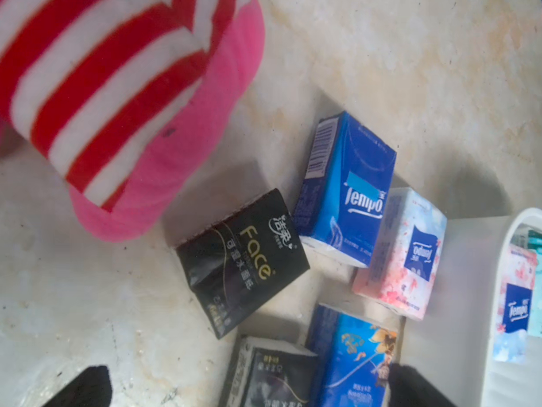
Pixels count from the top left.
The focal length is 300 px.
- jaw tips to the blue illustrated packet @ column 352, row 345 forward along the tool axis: 6 cm
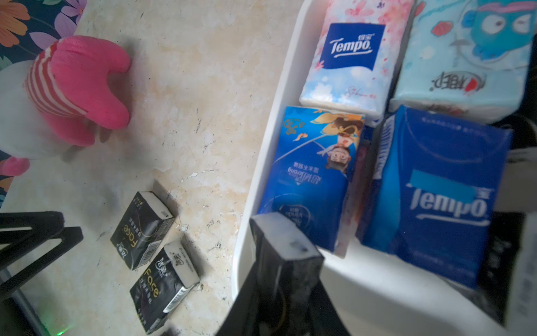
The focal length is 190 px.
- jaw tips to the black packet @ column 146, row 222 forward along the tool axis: 8 cm
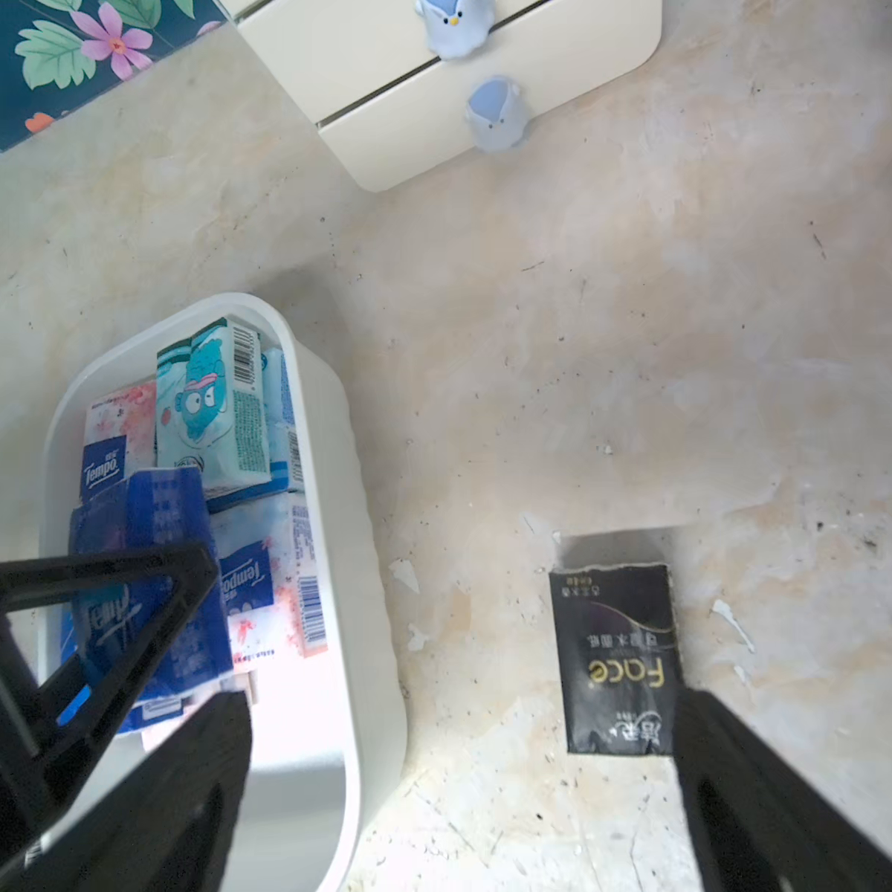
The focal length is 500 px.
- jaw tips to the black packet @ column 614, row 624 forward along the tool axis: 8 cm
